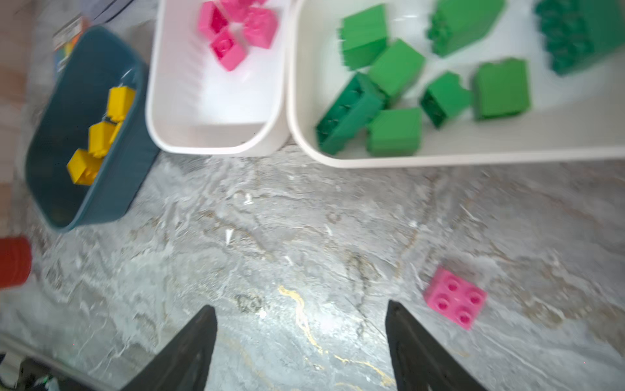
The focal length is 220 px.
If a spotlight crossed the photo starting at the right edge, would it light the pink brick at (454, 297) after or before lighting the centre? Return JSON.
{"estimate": "before"}
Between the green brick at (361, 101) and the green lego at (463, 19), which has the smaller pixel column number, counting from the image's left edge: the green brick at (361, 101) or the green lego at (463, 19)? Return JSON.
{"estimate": "the green brick"}
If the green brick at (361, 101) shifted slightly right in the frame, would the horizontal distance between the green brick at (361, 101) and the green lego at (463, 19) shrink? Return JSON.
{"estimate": "yes"}
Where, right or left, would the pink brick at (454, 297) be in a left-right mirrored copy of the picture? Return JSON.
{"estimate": "left"}
